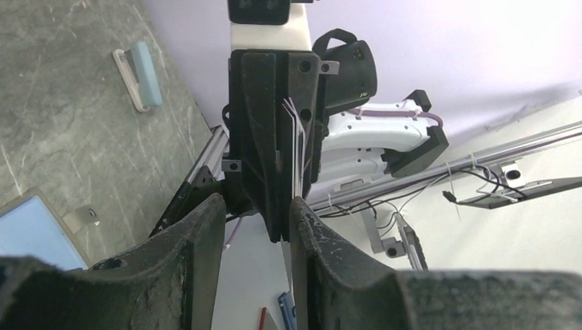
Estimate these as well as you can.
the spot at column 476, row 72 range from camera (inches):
31.9
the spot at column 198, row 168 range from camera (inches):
26.7
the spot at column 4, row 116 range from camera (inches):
12.8
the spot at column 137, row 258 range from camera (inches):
3.0
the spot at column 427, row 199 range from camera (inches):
35.1
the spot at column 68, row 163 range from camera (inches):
15.1
